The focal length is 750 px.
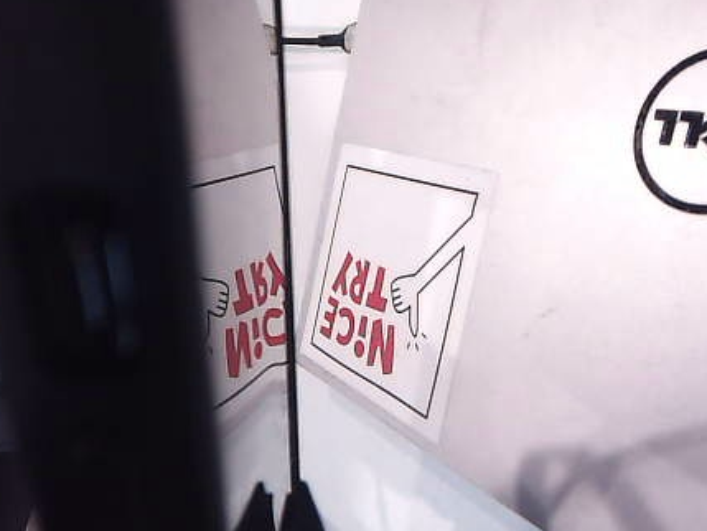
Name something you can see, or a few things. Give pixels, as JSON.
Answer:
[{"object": "phone", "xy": [71, 230]}]

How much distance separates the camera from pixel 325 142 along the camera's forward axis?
356mm

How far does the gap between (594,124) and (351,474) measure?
0.180 meters

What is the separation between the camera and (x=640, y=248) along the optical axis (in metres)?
0.193

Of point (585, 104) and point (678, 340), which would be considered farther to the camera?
point (585, 104)

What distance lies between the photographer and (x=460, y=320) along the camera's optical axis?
9.61 inches

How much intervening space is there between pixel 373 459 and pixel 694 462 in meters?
0.150

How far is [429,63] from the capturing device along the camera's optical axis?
10.47 inches

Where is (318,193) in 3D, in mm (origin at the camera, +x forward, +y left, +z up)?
(326, 15, 31)

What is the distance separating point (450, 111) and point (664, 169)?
0.276 feet

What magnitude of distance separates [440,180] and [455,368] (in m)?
0.063

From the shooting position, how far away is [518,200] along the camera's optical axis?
22.8 cm

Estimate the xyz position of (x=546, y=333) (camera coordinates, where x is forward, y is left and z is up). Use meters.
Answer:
(0.216, -0.055, -0.019)

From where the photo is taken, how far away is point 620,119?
0.201 metres

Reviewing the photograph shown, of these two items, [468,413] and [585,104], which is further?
[468,413]

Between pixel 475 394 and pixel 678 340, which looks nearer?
pixel 678 340

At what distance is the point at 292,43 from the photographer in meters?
0.382

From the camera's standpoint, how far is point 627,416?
0.194 meters
